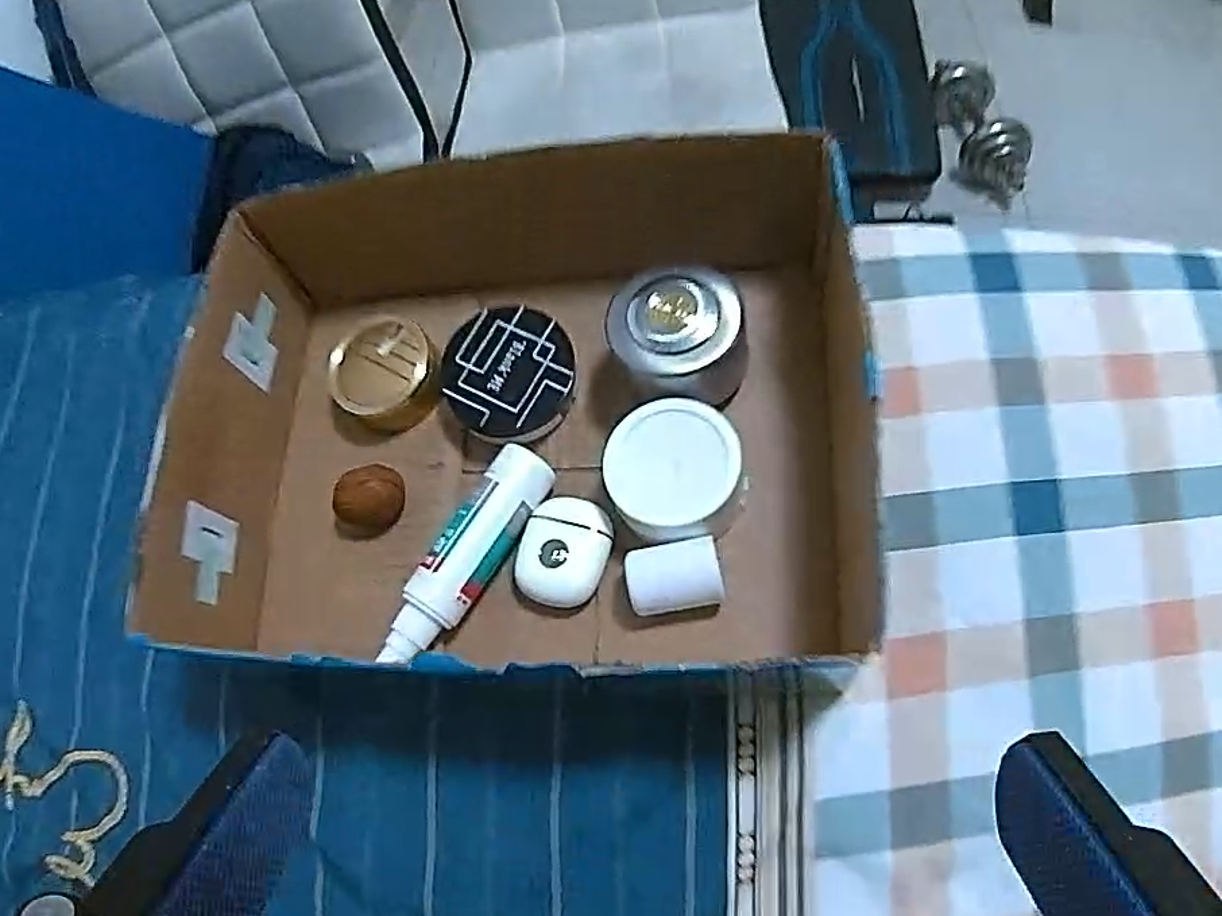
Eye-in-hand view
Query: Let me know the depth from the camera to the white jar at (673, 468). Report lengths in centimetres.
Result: 42.6cm
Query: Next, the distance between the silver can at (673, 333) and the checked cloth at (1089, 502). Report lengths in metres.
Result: 0.249m
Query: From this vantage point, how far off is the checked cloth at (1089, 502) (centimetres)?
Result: 42.7cm
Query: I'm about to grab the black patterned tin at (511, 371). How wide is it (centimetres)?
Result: 8.0cm
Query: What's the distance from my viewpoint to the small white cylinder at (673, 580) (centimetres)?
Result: 42.3cm
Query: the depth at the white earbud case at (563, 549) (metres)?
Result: 0.440m
